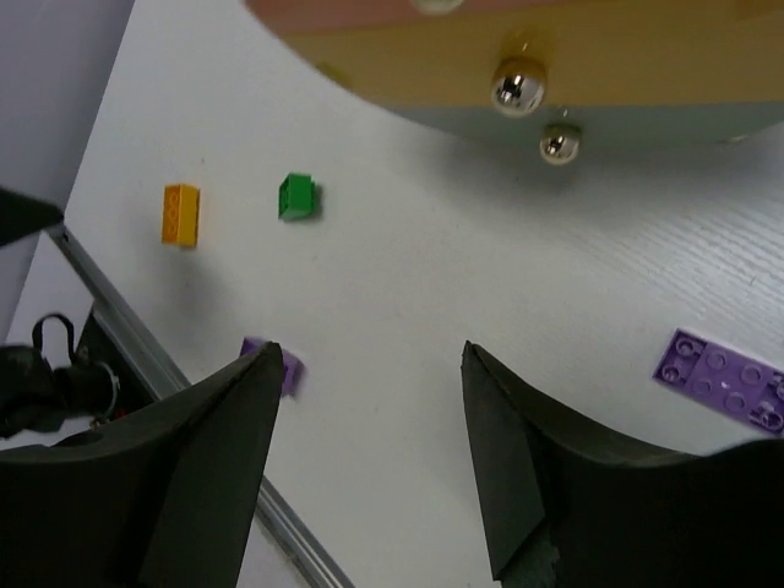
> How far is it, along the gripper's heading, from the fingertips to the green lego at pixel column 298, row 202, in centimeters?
24.1
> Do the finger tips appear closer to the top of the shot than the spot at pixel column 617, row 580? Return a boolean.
true
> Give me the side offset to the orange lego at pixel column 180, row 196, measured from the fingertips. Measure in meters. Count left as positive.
+0.220
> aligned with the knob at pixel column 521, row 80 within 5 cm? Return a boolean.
false
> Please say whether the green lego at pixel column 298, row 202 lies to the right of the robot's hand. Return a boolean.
false
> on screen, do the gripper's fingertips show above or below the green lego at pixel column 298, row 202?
below
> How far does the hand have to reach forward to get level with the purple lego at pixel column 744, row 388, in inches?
1.6
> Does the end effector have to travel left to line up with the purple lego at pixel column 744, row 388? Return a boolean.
false
